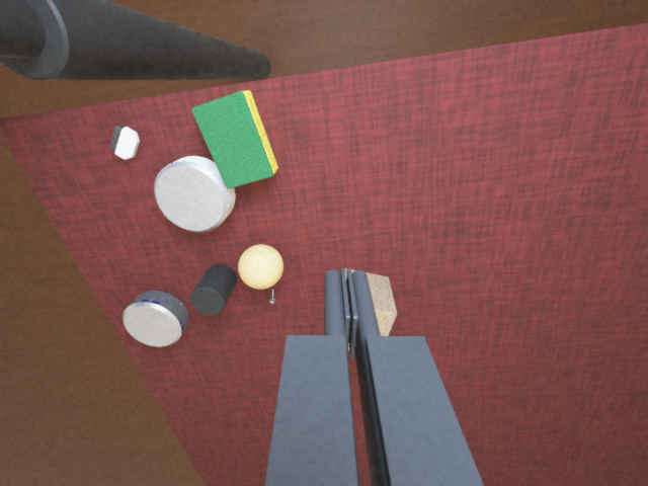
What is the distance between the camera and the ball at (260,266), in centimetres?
Roughly 36.6 cm.

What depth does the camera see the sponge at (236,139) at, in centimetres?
The sponge at (236,139) sits about 31.7 cm away.

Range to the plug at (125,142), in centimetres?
Its depth is about 34.6 cm.

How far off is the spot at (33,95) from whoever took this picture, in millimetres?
Maybe 1227 mm.

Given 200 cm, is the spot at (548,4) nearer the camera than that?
Yes.

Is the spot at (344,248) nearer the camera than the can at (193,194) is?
No.

